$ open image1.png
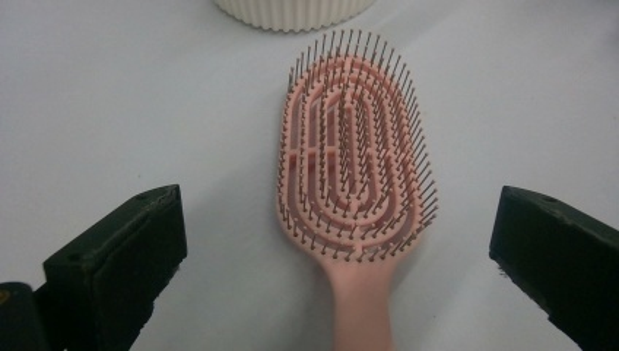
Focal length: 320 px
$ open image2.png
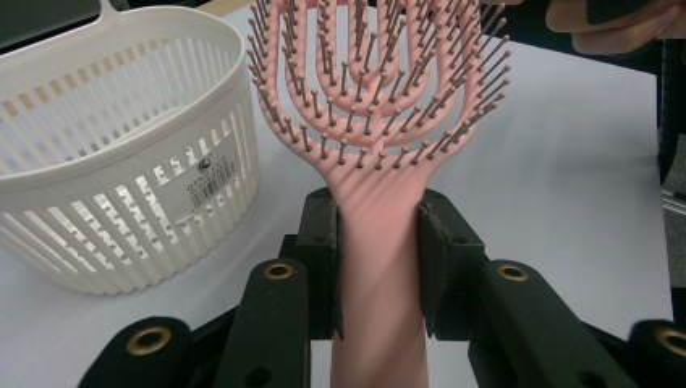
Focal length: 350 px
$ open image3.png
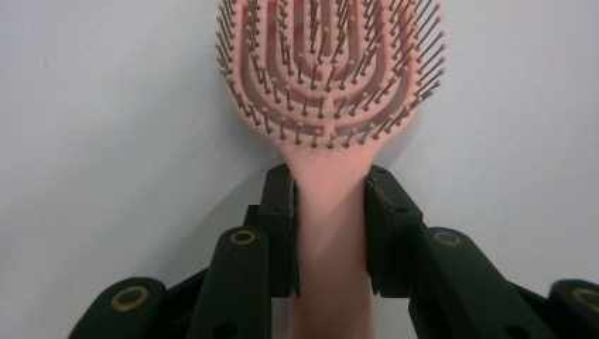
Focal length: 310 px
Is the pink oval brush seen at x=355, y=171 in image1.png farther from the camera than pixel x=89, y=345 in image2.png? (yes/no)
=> no
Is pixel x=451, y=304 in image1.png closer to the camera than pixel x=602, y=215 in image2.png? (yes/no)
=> yes
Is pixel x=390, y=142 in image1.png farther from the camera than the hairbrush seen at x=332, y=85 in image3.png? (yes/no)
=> yes
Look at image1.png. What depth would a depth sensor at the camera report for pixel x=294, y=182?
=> 158 mm
